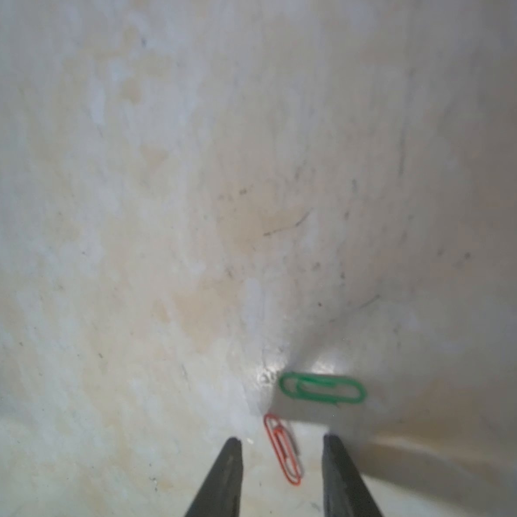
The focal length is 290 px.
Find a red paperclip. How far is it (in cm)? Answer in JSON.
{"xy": [283, 448], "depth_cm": 10.3}
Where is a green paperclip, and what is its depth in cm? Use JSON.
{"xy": [322, 387], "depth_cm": 8.8}
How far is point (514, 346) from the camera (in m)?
0.063
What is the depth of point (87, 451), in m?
0.178
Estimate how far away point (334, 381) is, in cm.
8.6
